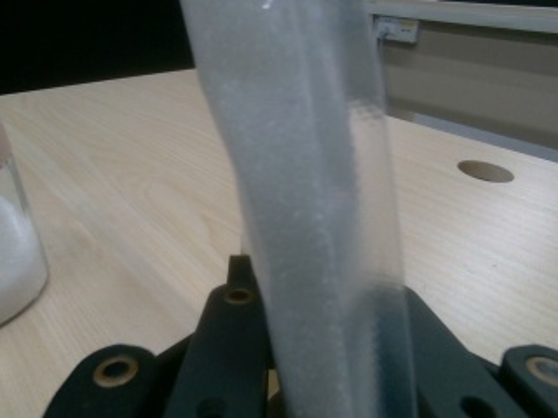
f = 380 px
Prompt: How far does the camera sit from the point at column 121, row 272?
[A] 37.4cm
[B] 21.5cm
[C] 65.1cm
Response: B

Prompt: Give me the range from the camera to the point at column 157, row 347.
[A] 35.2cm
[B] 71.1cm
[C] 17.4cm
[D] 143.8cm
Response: C

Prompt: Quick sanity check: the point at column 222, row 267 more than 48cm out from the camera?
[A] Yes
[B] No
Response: B

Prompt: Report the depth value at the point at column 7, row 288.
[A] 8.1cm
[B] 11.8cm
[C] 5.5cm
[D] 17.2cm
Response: D

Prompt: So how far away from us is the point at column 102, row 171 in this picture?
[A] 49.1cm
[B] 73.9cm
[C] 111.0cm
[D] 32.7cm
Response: D

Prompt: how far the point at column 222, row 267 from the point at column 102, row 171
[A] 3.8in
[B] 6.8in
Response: B

